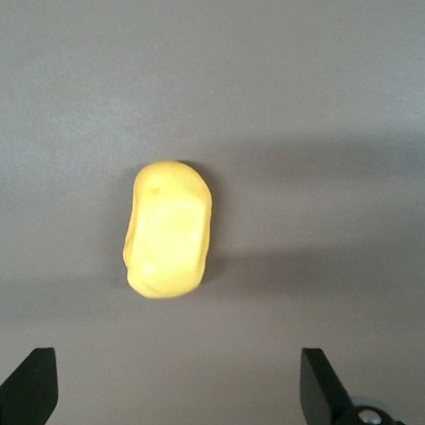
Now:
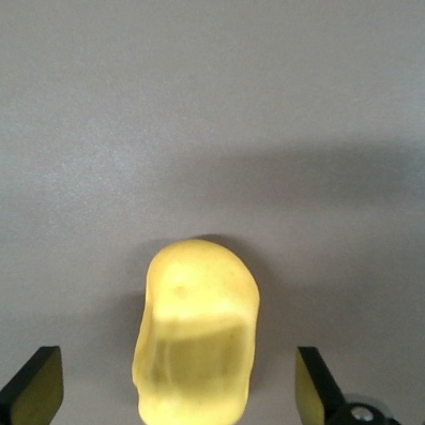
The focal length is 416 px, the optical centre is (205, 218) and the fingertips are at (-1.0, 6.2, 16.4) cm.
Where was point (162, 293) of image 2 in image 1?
[143, 193]
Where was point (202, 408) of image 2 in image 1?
[170, 270]
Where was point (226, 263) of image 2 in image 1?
[187, 174]
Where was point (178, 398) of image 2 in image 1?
[154, 265]
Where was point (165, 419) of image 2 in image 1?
[144, 279]
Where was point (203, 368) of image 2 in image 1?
[171, 242]
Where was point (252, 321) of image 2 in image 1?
[204, 213]
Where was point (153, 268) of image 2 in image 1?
[137, 178]
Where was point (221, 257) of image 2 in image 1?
[184, 170]
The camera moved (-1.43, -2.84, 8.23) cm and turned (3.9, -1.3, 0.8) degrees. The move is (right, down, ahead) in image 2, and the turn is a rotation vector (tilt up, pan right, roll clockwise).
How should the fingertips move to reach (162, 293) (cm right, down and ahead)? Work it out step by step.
In image 1: (143, 193)
Lens distortion: small
With the camera's turn undone = (143, 193) rotated by (-3.9, 1.3, -0.8) degrees = (153, 222)
Parallax in y = 222 - 293 = -71 px
Pixels from centre = 222 - 218 = 4 px
Depth = (focal length * move down - pixels from centre * move ahead) / parallax = (416 * (-2.84) - 4 * 8.23) / (-71) = (-1181.44 - 32.92) / (-71) = -1214.36 / (-71) = 17.1 cm
Right of the camera = (x - centre x) * depth / focal length = (162 - 205) * 17.1 / 416 = -1.8 cm
Down from the camera = (y - centre y) * depth / focal length = (293 - 218) * 17.1 / 416 = 3.1 cm
Offset = (right, down, depth) - fingertips = (-1.8, 3.1, 17.1) - (-1.0, 6.2, 16.4) = (-0.8, -3.1, 0.7) cm
Would closing now pinch that exact spot? no
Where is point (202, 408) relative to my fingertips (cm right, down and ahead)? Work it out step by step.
In image 1: (170, 270)
Lens distortion: small
With the camera's turn undone = (170, 270) rotated by (-3.9, 1.3, -0.8) degrees = (180, 299)
Parallax in y = 299 - 408 = -109 px
Pixels from centre = 299 - 218 = 81 px
Depth = (focal length * move down - pixels from centre * move ahead) / parallax = (416 * (-2.84) - 81 * 8.23) / (-109) = (-1181.44 - 666.63) / (-109) = -1848.07 / (-109) = 17.0 cm
Right of the camera = (x - centre x) * depth / focal length = (202 - 205) * 17.0 / 416 = -0.1 cm
Down from the camera = (y - centre y) * depth / focal length = (408 - 218) * 17.0 / 416 = 7.8 cm
Offset = (right, down, depth) - fingertips = (-0.1, 7.8, 17.0) - (-1.0, 6.2, 16.4) = (0.9, 1.6, 0.6) cm
Would closing now pinch that exact spot? maybe
